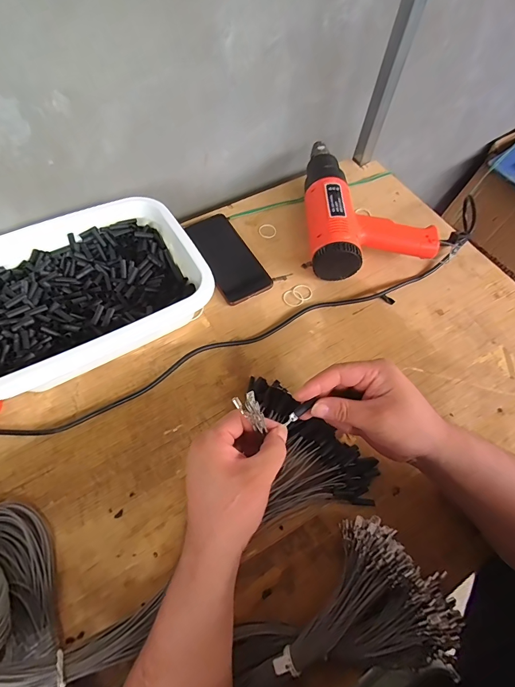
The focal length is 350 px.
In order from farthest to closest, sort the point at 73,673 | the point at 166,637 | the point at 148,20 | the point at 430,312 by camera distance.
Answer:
1. the point at 430,312
2. the point at 148,20
3. the point at 73,673
4. the point at 166,637

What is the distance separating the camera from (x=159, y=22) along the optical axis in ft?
1.399

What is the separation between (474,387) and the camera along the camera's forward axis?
47.0cm

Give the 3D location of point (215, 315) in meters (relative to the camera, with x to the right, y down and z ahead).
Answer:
(-0.061, -0.041, 0.506)

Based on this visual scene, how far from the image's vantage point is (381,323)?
511 millimetres

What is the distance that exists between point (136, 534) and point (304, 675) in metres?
0.206

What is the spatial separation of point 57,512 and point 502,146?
58.75 inches

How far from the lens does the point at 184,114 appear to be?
1.721 ft

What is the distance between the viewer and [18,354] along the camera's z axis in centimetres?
37.9

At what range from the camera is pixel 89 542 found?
369 mm

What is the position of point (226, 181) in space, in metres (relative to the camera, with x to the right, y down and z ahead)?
(-0.059, -0.307, 0.668)

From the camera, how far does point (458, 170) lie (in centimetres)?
117.0

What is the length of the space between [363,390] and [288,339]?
16.9cm

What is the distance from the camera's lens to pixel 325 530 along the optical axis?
1.261 ft

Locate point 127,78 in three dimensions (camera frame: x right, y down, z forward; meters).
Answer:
(-0.167, -0.340, 0.452)

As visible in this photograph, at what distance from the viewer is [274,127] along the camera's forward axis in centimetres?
63.2

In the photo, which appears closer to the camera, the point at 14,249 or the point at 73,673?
the point at 73,673

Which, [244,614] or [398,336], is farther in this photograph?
[398,336]

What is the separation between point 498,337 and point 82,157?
64.6cm

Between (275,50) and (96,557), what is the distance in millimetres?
708

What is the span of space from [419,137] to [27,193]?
0.931 meters

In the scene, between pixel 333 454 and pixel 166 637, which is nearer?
pixel 166 637

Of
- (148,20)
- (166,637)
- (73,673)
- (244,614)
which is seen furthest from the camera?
(148,20)
